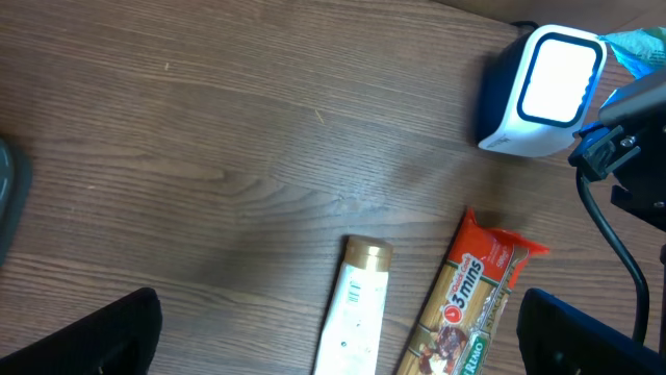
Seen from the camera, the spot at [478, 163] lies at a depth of 16.0 inches.
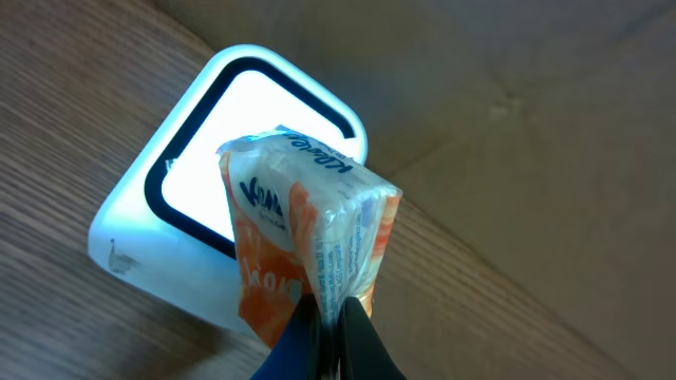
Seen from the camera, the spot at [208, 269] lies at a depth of 5.6 inches.
